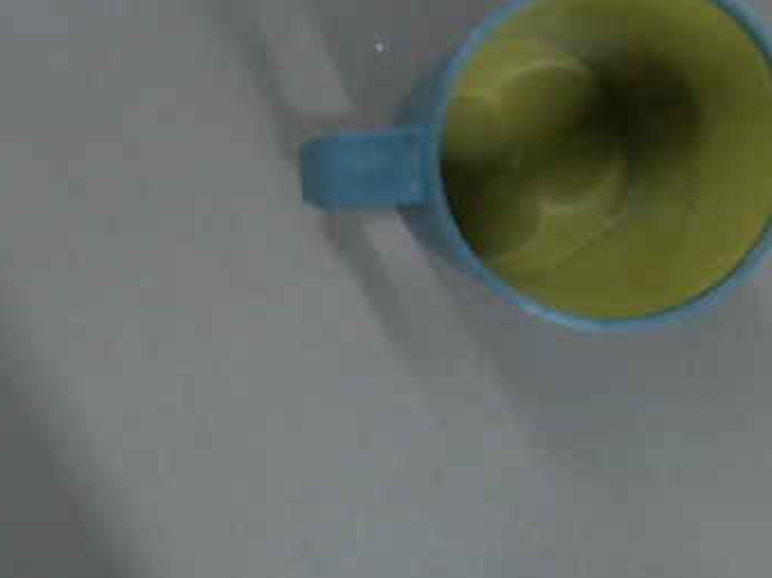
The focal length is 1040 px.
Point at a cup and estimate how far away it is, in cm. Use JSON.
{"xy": [599, 156], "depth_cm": 32.6}
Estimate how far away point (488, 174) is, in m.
0.328
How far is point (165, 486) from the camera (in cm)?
33.9
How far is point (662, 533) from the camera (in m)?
0.339
